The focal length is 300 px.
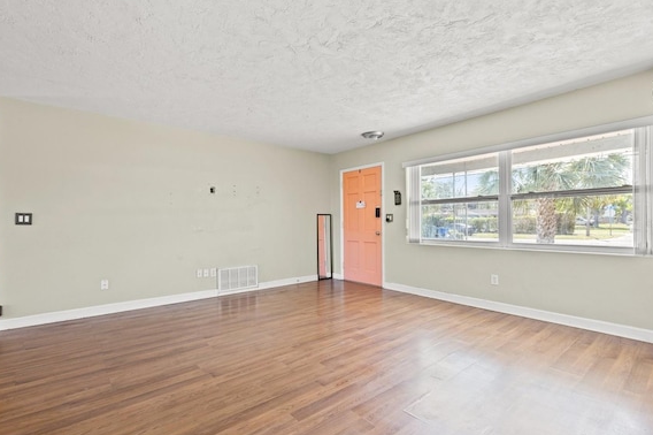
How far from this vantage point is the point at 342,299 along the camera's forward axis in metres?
4.56

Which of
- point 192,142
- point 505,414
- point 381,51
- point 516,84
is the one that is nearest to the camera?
point 505,414

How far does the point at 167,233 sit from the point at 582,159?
5.24 m

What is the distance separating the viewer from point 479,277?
4.11 metres

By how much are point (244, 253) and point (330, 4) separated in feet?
13.2

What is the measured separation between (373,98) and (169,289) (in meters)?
3.79

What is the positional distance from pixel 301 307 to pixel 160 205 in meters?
2.50

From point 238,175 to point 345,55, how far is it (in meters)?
3.12

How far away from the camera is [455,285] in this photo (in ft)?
14.3

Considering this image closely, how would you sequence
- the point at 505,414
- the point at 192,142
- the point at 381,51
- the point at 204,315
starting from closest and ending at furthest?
the point at 505,414, the point at 381,51, the point at 204,315, the point at 192,142

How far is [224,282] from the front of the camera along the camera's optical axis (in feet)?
16.0

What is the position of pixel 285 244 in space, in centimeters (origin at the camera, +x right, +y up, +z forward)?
(-78, -52, 570)

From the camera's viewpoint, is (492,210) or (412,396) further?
(492,210)

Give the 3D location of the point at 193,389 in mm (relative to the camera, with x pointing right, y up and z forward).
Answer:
(-945, -1222, 2108)

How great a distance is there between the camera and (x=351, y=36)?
227cm

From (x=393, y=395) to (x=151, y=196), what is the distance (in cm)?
396

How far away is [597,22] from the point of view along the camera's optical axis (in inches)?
85.6

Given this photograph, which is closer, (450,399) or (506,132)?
(450,399)

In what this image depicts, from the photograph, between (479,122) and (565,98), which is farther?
(479,122)

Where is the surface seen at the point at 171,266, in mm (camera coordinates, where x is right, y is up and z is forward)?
(-2269, -720, 4374)

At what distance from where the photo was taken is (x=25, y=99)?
3.34 metres

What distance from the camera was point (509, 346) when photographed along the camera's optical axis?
111 inches

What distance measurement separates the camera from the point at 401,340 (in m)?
2.99
